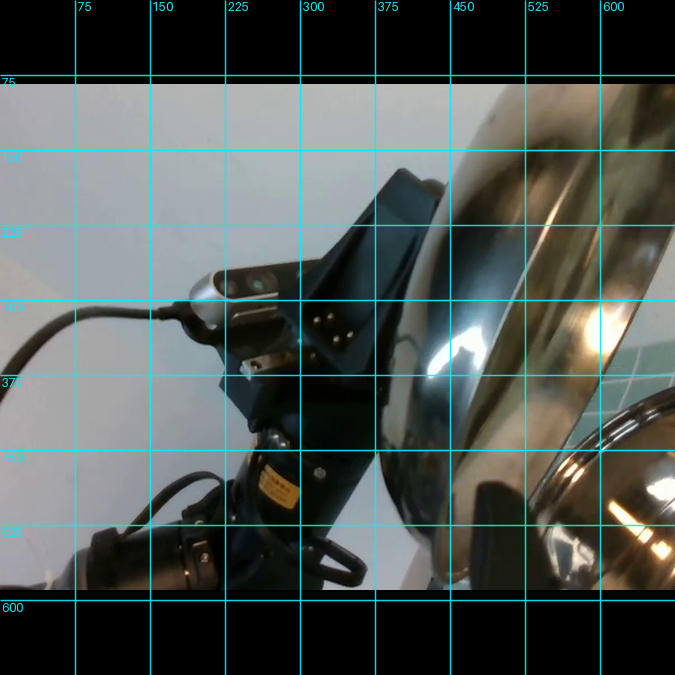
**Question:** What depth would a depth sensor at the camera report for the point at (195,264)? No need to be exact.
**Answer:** 71cm

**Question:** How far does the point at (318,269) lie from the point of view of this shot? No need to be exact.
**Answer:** 26cm

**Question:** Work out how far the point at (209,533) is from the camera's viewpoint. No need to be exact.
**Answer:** 33cm

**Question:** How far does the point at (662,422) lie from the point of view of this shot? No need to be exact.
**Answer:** 47cm

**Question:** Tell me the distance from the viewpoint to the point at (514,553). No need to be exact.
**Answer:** 9cm

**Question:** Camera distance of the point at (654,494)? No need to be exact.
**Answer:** 47cm

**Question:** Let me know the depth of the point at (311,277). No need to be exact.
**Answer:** 26cm

